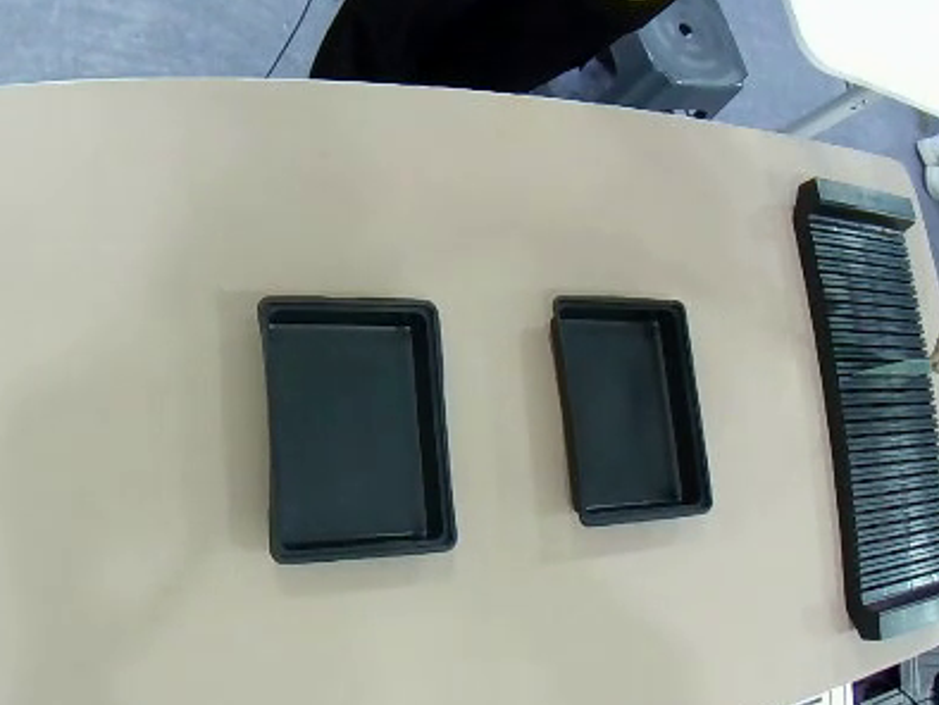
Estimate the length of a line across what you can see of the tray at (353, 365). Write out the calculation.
True span ≈ 13.0 cm
Edges: (270, 431), (443, 423)
Span in the image = √((443 − 270)² + (431 − 423)²) = 173 px
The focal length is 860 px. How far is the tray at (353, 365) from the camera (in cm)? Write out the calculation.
Depth = focal length × true span / span in the image = 860 × 13.0 / 173 = 64.6 cm
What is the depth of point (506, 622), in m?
0.671
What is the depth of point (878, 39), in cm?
93.1
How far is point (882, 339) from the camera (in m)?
0.819
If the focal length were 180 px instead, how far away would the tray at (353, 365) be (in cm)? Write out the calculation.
Depth = focal length × true span / span in the image = 180 × 13.0 / 173 = 13.5 cm
